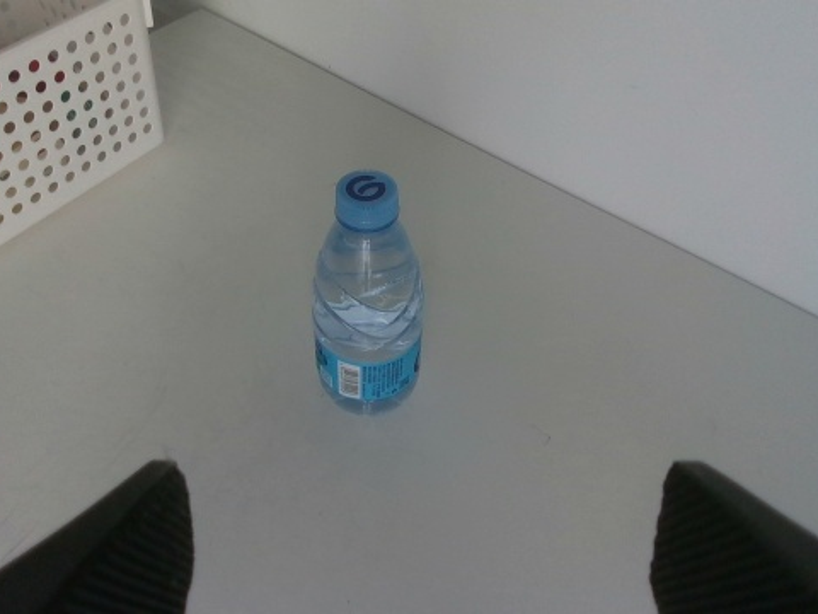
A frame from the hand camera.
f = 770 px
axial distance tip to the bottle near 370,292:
28 cm
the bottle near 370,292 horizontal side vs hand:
Left
